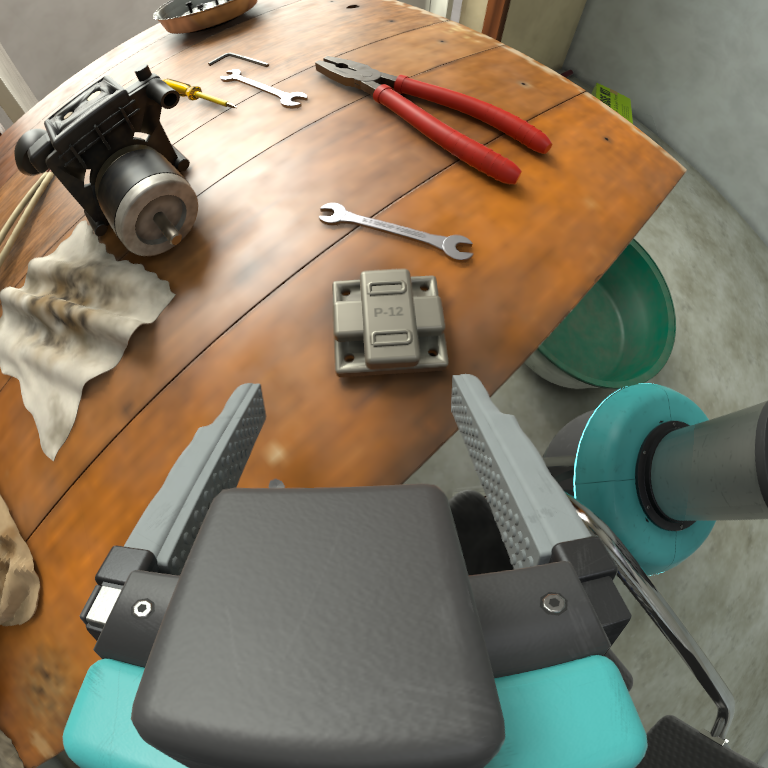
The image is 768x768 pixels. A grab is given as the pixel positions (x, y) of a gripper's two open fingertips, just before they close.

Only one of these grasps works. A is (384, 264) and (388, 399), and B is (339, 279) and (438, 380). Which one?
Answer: A

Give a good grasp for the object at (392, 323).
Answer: [[313, 330], [461, 324]]

